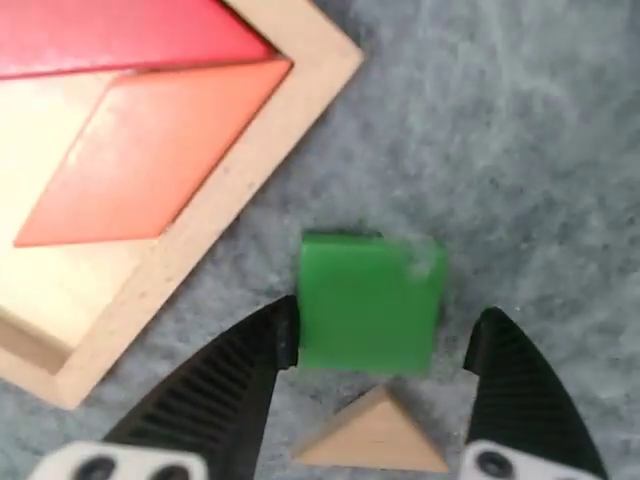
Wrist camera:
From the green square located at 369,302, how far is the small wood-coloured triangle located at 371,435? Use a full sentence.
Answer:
Going straight from the green square located at 369,302 to the small wood-coloured triangle located at 371,435 covers 45 millimetres.
